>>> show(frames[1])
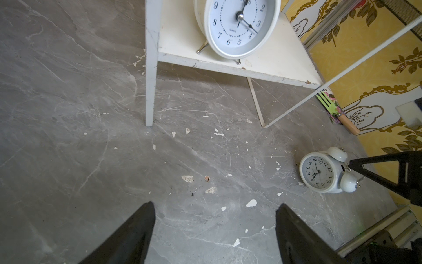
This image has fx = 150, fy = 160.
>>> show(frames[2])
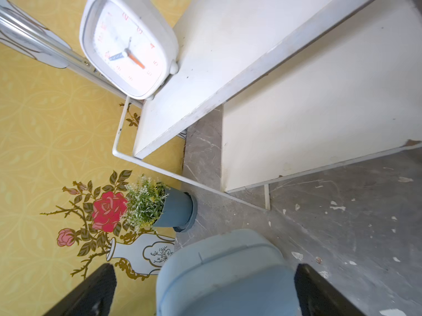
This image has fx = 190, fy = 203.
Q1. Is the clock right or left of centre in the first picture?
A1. right

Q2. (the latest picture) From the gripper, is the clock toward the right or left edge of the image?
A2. left

